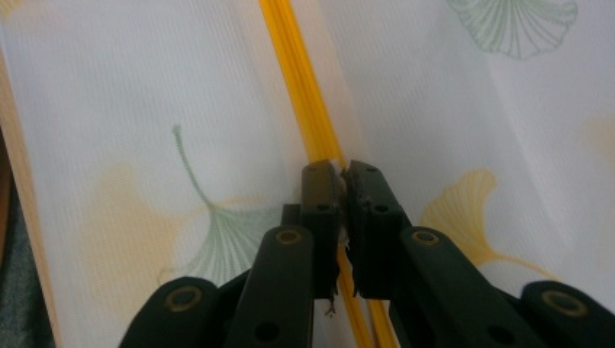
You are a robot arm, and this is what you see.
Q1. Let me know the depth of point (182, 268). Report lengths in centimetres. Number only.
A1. 10.8

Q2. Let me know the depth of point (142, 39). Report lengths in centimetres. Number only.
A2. 11.7

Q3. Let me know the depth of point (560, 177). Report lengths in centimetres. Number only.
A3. 12.5

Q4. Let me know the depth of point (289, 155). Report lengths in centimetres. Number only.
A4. 9.9

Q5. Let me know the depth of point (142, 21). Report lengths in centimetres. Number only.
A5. 11.7

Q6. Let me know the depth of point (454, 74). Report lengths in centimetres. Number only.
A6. 12.5

